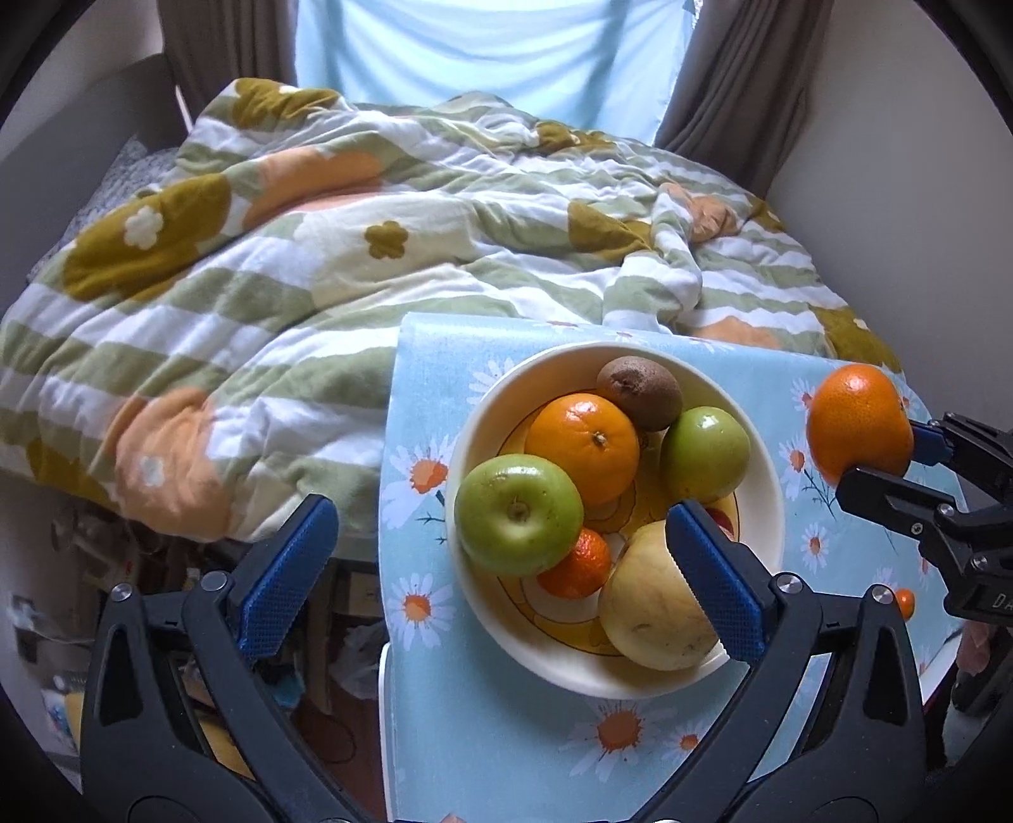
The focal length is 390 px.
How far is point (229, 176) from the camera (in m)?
0.45
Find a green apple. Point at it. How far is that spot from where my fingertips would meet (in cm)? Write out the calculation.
Where the fingertips would meet: at (503, 489), depth ≈ 13.1 cm
Green apple: at (518, 509), depth ≈ 13.8 cm
Ahead = object depth - fingertip depth = 13.8 - 13.1 = 0.7 cm
Right of the fingertips ≈ 0.6 cm
Down from the fingertips ≈ 1.0 cm
Total distance = sqrt(ahead^2 + right^2 + down^2) = sqrt(0.7^2 + 0.6^2 + 1.0^2) = 1.4 cm
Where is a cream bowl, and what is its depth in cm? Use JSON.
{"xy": [550, 635], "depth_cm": 16.2}
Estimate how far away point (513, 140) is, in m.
0.81
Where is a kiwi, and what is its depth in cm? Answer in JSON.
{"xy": [641, 387], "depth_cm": 18.6}
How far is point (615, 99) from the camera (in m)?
1.08
